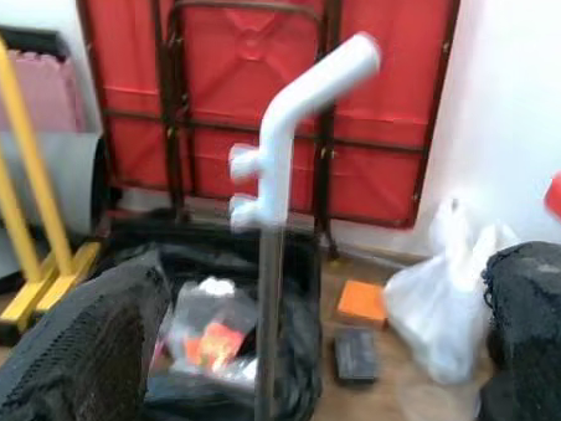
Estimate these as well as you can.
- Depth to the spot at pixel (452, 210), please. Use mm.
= 1233
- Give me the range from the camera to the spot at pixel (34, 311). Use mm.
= 1259
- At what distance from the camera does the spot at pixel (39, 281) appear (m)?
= 1.324
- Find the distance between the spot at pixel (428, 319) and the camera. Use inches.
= 45.7
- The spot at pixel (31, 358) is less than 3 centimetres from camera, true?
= no
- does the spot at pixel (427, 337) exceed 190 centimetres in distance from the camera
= no
